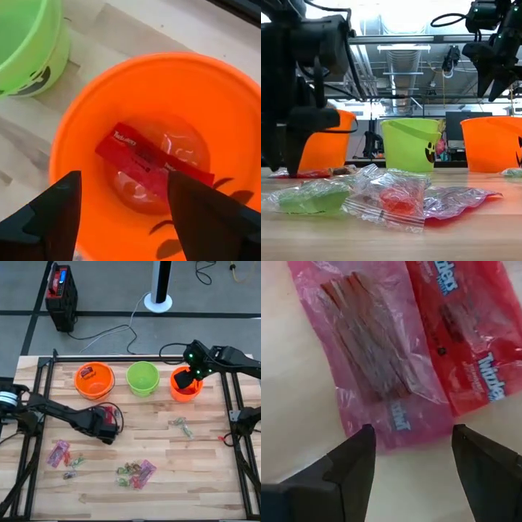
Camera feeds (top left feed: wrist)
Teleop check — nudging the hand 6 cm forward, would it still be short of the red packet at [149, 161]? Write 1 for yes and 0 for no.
1
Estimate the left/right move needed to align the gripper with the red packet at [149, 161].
3.1 cm right
